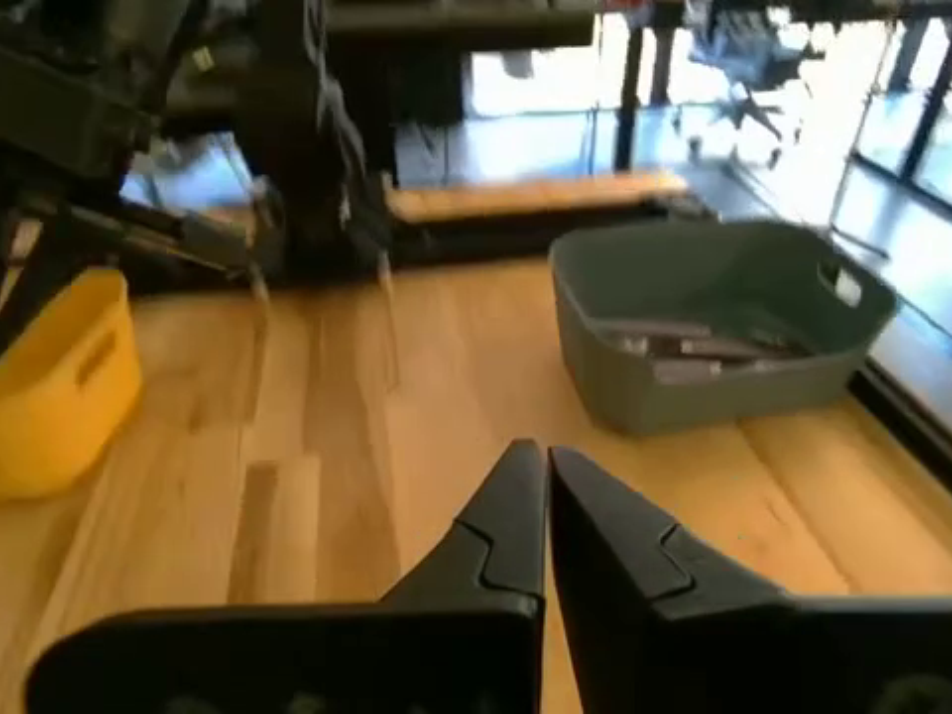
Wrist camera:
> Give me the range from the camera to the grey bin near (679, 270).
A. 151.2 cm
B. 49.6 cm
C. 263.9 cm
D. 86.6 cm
B
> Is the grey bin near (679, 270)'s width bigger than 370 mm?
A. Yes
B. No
B
